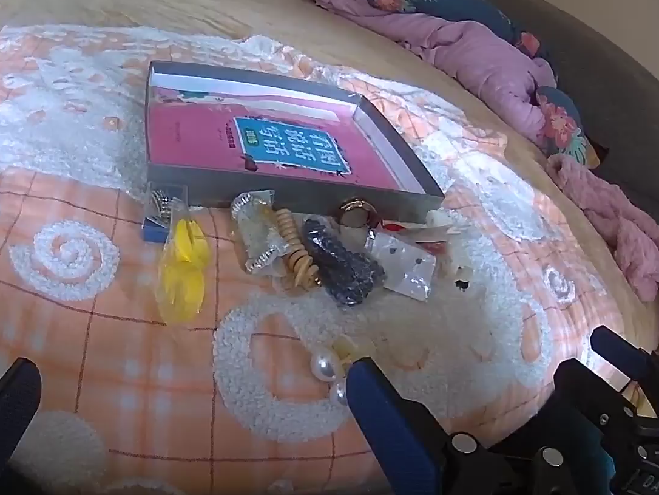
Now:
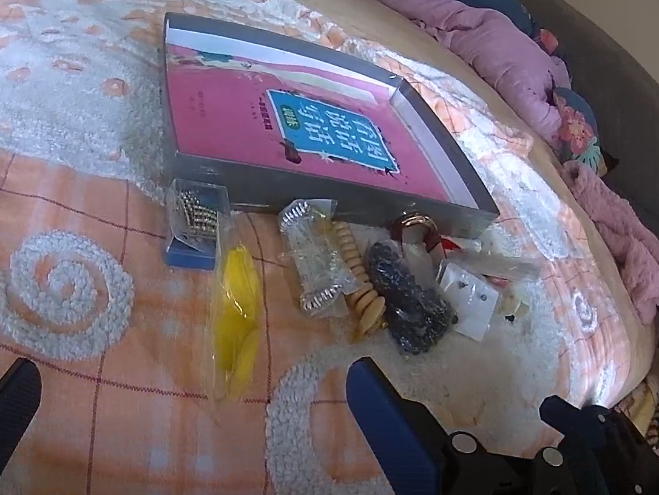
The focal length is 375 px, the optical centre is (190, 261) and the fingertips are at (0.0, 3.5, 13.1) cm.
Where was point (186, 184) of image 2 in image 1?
[157, 185]
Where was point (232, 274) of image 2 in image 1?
[180, 238]
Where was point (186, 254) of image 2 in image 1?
[155, 231]
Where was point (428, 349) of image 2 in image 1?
[361, 301]
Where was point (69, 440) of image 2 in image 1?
[68, 352]
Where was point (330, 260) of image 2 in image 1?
[268, 233]
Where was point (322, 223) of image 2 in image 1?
[263, 208]
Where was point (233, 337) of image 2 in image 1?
[180, 275]
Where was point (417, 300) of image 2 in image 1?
[345, 260]
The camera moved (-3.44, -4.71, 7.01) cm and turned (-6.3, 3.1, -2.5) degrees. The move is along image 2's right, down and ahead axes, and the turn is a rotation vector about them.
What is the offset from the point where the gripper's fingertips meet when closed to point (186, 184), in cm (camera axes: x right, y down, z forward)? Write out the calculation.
Match in image 1: (157, 185)
Lens distortion: small
With the camera's turn undone = (157, 185) rotated by (6.3, -3.1, 2.5) degrees = (140, 138)
Shift in x = 140 - 186 = -46 px
Pixels from centre = 140 - 190 = -50 px
Depth = (focal length * move right - pixels from centre * move ahead) / shift = (375 * (-3.44) - (-50) * 7.01) / (-46) = (-1290 - (-350.5)) / (-46) = -939.5 / (-46) = 20.4 cm
Right of the camera = (x - centre x) * depth / focal length = (186 - 190) * 20.4 / 375 = -0.2 cm
Down from the camera = (y - centre y) * depth / focal length = (184 - 261) * 20.4 / 375 = -4.2 cm
From the fingertips = (right, down, depth) - fingertips = (-0.2, -4.2, 20.4) - (0.0, 3.5, 13.1) = (-0.2, -7.7, 7.3) cm
Between the fingers? no
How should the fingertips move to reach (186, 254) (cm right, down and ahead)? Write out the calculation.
Match in image 1: (155, 231)
Lens distortion: small
With the camera's turn undone = (155, 231) rotated by (6.3, -3.1, 2.5) degrees = (136, 187)
Shift in y = 187 - 254 = -67 px
Pixels from centre = 187 - 261 = -74 px
Depth = (focal length * move down - pixels from centre * move ahead) / shift = (375 * (-4.71) - (-74) * 7.01) / (-67) = (-1766.25 - (-518.74)) / (-67) = -1247.51 / (-67) = 18.6 cm
Right of the camera = (x - centre x) * depth / focal length = (186 - 190) * 18.6 / 375 = -0.2 cm
Down from the camera = (y - centre y) * depth / focal length = (254 - 261) * 18.6 / 375 = -0.3 cm
From the fingertips = (right, down, depth) - fingertips = (-0.2, -0.3, 18.6) - (0.0, 3.5, 13.1) = (-0.2, -3.8, 5.5) cm
Between the fingers? no
